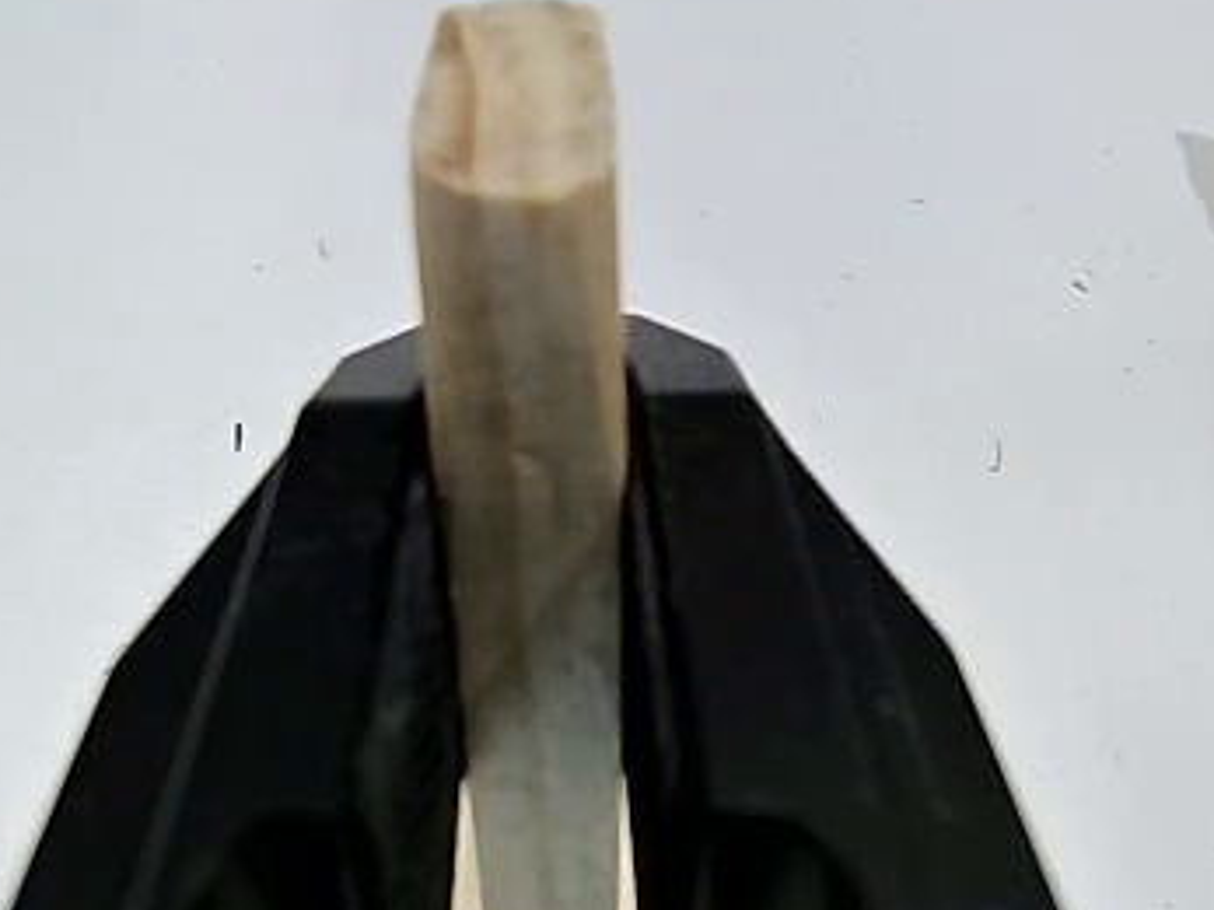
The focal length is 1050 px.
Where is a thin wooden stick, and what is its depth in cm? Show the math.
Location: (519, 106)
Endpoints: (450, 567), (614, 559)
Size in pixels = √((614 - 450)² + (567 - 559)²) = 164 px
Actual size ≈ 1.1 cm
Distance from the camera = focal length × actual size / size in pixels = 1050 × 1.1 / 164 = 7.0 cm
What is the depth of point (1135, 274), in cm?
30.0
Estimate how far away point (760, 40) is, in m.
0.307
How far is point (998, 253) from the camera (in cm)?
28.8
